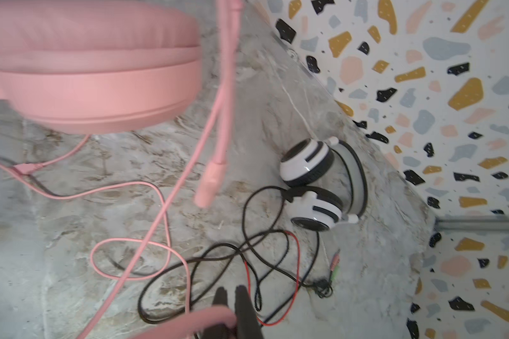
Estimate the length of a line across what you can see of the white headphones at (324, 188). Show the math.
True size ~ 14.6 cm
Endpoints: (318, 140), (329, 228)
Apparent size = sqrt((329 - 318)**2 + (228 - 140)**2) = 89 px
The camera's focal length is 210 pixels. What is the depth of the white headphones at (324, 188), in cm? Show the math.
Distance from the camera = focal length * true size / apparent size = 210 * 14.6 / 89 = 34.4 cm
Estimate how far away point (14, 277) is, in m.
0.28
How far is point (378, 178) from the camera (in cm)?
54.4
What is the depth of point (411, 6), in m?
0.36
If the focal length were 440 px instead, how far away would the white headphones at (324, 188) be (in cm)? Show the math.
Distance from the camera = focal length * true size / apparent size = 440 * 14.6 / 89 = 72.2 cm
